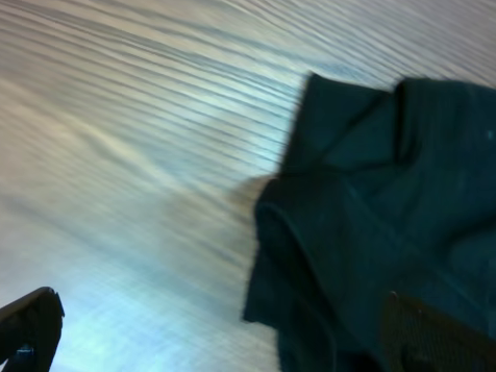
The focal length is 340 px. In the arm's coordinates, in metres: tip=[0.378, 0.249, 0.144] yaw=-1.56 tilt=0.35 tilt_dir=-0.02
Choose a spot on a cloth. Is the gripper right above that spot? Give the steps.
Cloth: pixel (405, 206)
Going straight down, the gripper lands at: (217, 213)
Error right in the picture ≈ 0.135 m
Error up in the picture ≈ 0.007 m
Picture right, in the arm's axes = (cos(yaw), sin(yaw)) = (cos(-1.56), sin(-1.56)) = (0.011, -1.000)
Picture up, in the arm's axes = (-sin(yaw), cos(yaw)) = (1.000, 0.011)
Move = error right × picture right + error up × picture up = 0.135 × (0.011, -1.000) + 0.007 × (1.000, 0.011) = (0.008, -0.135) m
New position = tip + move = (0.378, 0.249) + (0.008, -0.135) = (0.386, 0.114) m
Length of the move = √(0.008² + (-0.135)²) = 0.135 m
Lined up (within 0.02 m)? 0.135 ≥ 0.02, so no
